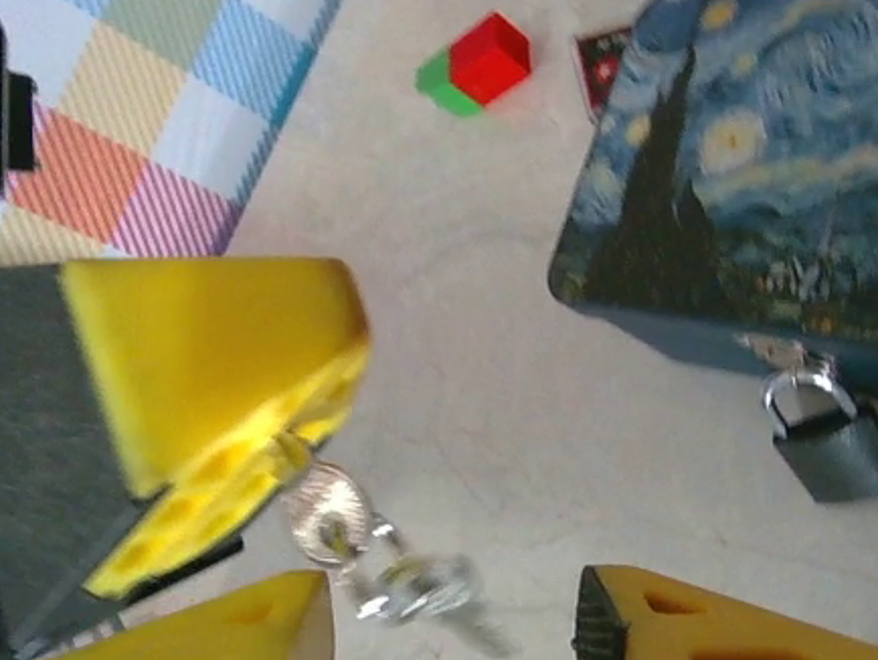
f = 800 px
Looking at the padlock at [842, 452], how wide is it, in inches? 1.2 inches
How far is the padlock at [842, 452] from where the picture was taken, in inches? 9.5 inches
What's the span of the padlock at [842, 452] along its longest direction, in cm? 4.8 centimetres
